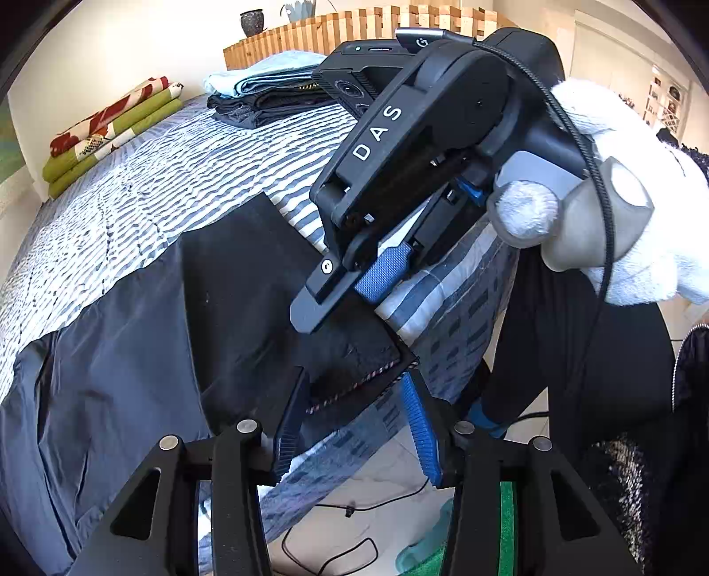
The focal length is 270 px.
Along the camera's viewing axis, the striped bedspread at [154, 185] is 32.2 centimeters out.
From the lens, the point at [495, 248] is about 18.4 centimeters away.
The estimated depth of the dark pants at [248, 283] from the camera is 18.5 centimeters.
